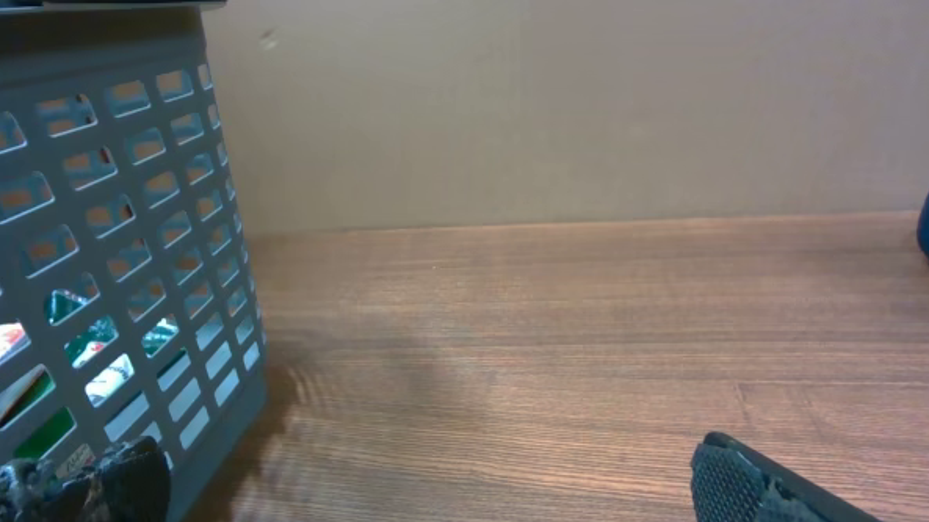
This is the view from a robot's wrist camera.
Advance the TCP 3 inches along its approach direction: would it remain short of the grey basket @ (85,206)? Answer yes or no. yes
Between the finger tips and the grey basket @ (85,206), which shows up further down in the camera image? the finger tips
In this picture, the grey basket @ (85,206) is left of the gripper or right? left
